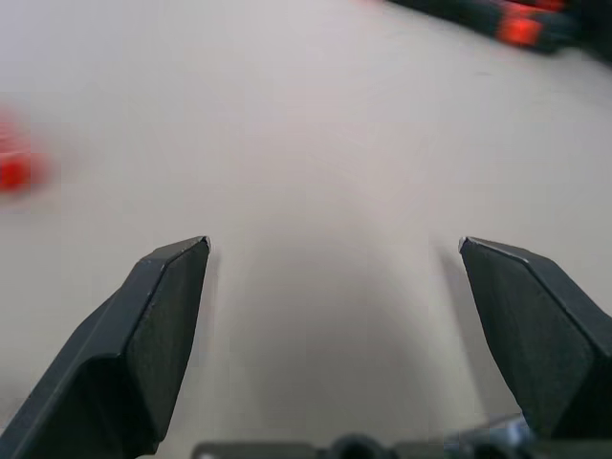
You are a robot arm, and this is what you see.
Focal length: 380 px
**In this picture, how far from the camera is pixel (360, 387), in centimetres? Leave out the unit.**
9.0

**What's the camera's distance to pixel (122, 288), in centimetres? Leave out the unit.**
6.8

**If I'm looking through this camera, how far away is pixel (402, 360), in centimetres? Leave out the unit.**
9.4

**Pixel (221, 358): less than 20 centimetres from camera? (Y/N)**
Y.

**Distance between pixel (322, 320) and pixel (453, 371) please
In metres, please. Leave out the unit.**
0.035

